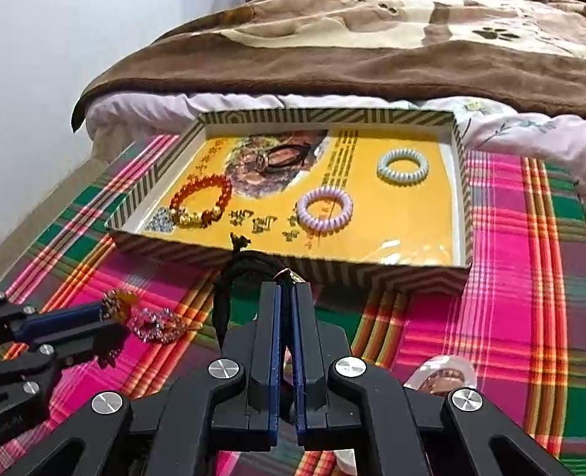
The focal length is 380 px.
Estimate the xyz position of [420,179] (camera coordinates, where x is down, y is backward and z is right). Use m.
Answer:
(-0.056, -0.351, 0.126)

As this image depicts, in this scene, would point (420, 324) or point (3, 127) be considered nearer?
point (420, 324)

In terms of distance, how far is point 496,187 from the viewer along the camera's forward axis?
33.2 cm

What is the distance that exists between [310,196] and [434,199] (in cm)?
11.8

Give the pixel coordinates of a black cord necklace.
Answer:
(239, 279)

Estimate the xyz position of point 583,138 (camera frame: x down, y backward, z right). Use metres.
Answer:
(-0.143, -0.446, 0.465)

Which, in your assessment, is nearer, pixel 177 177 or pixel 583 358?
pixel 583 358

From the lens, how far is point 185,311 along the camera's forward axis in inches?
11.51

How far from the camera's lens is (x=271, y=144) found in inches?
17.55

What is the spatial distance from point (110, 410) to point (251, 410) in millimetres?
29

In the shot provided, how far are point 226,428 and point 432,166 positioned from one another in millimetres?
357

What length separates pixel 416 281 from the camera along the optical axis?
25.6cm

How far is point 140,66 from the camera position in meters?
0.77

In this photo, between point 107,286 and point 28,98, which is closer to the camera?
point 107,286

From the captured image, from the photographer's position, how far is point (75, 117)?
83.9 centimetres

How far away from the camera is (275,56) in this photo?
801mm

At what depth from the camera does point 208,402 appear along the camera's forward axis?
69 millimetres

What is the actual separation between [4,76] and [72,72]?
1.084 ft
